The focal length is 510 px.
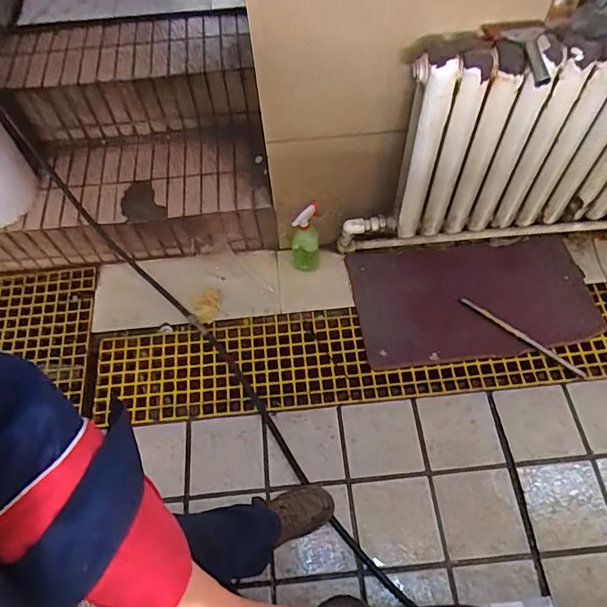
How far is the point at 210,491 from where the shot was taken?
1.38m

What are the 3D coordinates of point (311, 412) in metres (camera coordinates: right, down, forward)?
(0.024, 0.315, 1.462)

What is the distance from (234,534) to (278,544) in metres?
0.13

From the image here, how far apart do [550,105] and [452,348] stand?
2.276 feet

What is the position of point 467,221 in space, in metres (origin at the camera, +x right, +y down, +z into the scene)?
(0.481, -0.239, 1.483)

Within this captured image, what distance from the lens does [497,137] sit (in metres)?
1.21

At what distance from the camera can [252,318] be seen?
5.273 feet

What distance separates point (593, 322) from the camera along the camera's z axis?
154.2cm

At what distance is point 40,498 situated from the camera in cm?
32.7

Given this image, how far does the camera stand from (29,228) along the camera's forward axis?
163.7cm

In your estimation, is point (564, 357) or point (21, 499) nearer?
point (21, 499)

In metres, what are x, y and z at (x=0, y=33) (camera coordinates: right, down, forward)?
(-1.131, -1.006, 1.889)

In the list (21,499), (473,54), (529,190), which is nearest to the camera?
(21,499)

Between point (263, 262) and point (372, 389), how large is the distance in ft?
1.82

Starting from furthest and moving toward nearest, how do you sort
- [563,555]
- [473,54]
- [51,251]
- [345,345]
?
[51,251]
[345,345]
[563,555]
[473,54]

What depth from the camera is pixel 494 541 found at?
4.140ft

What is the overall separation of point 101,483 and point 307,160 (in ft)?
3.72

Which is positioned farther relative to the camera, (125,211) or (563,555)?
(125,211)

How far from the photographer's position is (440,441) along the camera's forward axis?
1390 mm

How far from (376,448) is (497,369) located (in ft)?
1.42

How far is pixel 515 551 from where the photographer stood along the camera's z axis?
125.0 cm

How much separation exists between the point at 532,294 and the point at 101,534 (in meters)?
1.52

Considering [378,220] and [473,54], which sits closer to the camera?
[473,54]
